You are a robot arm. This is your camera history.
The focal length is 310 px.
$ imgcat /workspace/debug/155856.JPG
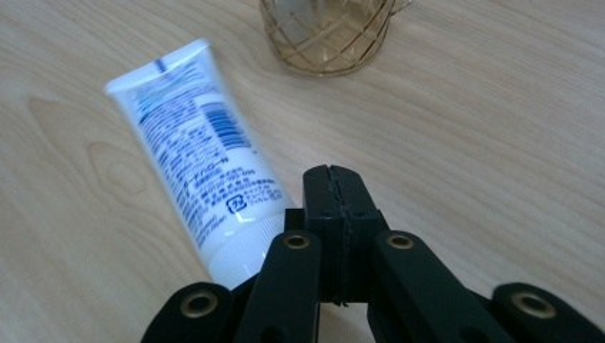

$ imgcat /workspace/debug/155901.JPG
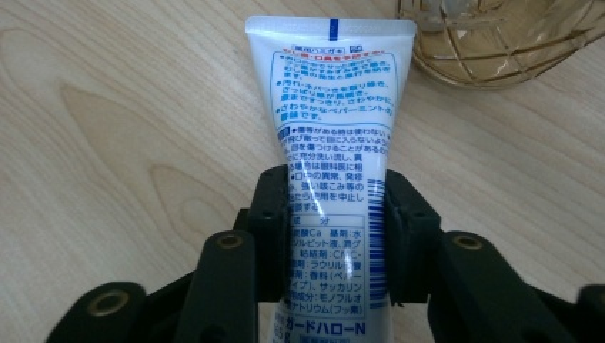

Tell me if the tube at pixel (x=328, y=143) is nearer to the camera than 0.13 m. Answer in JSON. {"estimate": true}
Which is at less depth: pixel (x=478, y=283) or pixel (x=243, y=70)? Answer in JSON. {"estimate": "pixel (x=478, y=283)"}
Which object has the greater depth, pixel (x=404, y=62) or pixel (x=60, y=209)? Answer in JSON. {"estimate": "pixel (x=60, y=209)"}
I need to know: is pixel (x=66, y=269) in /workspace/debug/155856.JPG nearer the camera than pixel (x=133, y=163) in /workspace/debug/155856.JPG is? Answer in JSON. {"estimate": true}
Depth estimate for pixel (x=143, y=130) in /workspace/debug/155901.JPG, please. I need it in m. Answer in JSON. {"estimate_m": 0.129}
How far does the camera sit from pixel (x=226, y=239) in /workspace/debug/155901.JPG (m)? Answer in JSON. {"estimate_m": 0.071}
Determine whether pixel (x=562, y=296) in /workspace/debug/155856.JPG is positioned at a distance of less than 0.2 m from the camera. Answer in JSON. {"estimate": true}
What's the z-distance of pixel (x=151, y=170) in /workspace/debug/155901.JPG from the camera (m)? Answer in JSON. {"estimate_m": 0.126}
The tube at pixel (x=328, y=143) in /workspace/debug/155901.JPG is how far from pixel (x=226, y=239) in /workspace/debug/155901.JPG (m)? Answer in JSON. {"estimate_m": 0.039}
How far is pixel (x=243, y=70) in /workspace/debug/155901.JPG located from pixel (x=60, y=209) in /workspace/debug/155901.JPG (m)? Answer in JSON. {"estimate_m": 0.093}
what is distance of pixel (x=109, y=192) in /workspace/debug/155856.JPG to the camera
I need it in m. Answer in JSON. {"estimate_m": 0.152}
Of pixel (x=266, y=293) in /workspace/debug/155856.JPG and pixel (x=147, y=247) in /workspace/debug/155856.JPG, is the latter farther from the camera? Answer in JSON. {"estimate": true}
